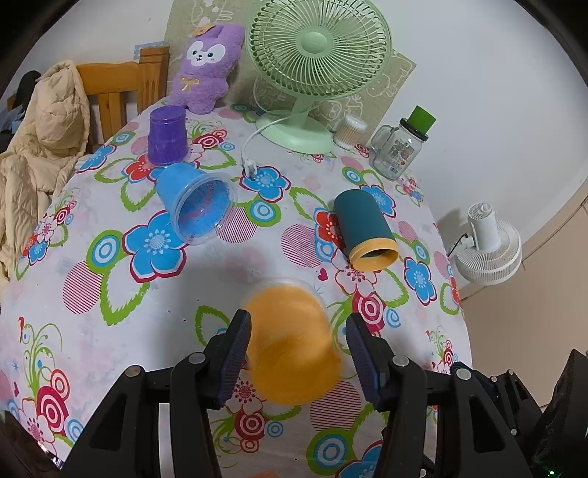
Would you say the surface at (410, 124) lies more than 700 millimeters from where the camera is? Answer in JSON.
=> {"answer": false}
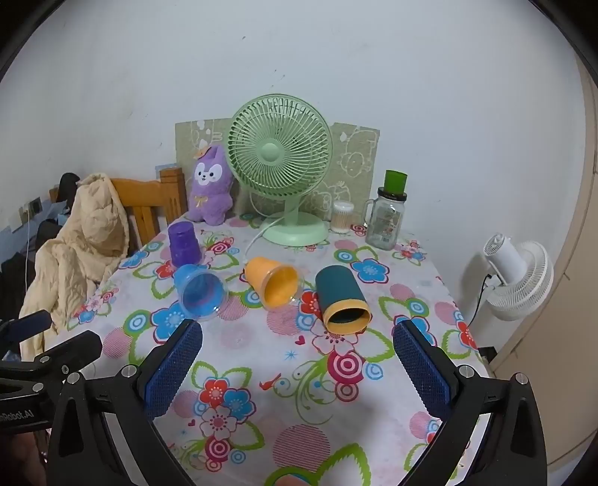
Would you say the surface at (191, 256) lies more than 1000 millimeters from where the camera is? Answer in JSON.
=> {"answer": false}
